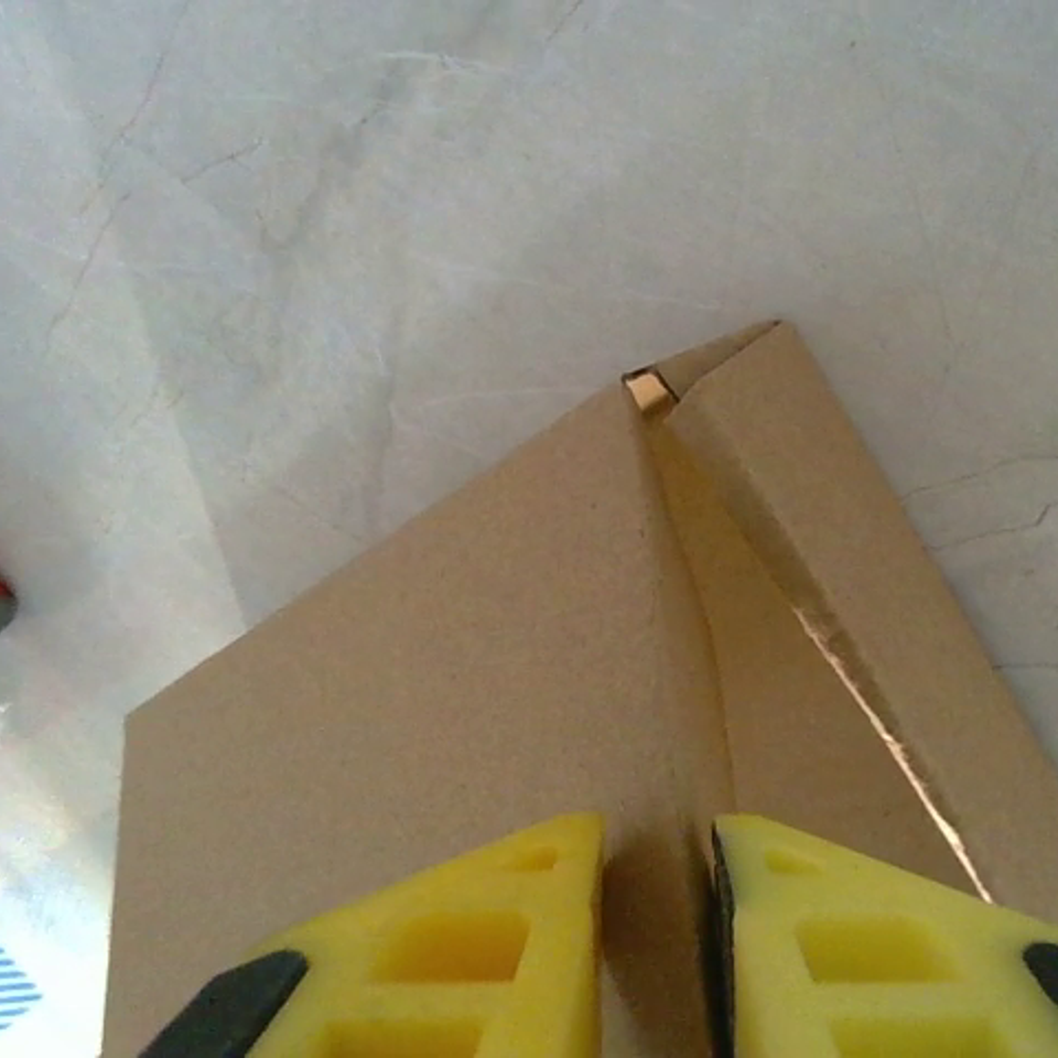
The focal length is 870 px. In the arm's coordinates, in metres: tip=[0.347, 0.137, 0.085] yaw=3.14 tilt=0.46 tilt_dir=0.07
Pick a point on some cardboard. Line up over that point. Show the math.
Cardboard: at (675, 618)
Spot straight below the gripper: (743, 725)
Error right in the picture ≈ -0.007 m
Error up in the picture ≈ 0.018 m
Picture right, in the arm's axes = (cos(yaw), sin(yaw)) = (cos(3.14), sin(3.14)) = (-1.000, 0.002)
Picture up, in the arm's axes = (-sin(yaw), cos(yaw)) = (-0.002, -1.000)
Move = error right × picture right + error up × picture up = -0.007 × (-1.000, 0.002) + 0.018 × (-0.002, -1.000) = (0.007, -0.018) m
Goal = tip + move = (0.347, 0.137) + (0.007, -0.018) = (0.354, 0.119) m
Length of the move = √(0.007² + (-0.018)²) = 0.019 m
Lined up before the move (within 0.02 m)? 0.019 < 0.02, so yes
